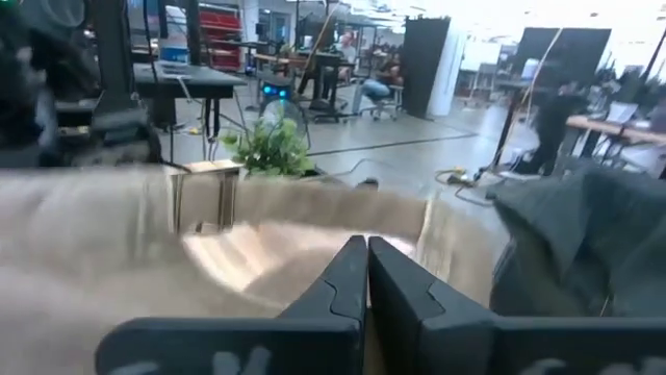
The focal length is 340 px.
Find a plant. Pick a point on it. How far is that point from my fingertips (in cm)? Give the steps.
Where the fingertips would meet: at (366, 246), depth ≈ 10.9 cm
Plant: at (269, 149), depth ≈ 59.8 cm
Forward = object depth − fingertip depth = 59.8 − 10.9 = 48.9 cm
Right of the fingertips ≈ -12.6 cm
Down from the fingertips ≈ -8.9 cm
Total distance = √(forward² + right² + down²) = √(48.9² + (-12.6)² + (-8.9)²) = 51.3 cm
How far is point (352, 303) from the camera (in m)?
0.063
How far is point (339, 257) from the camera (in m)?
0.087
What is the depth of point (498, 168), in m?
3.499
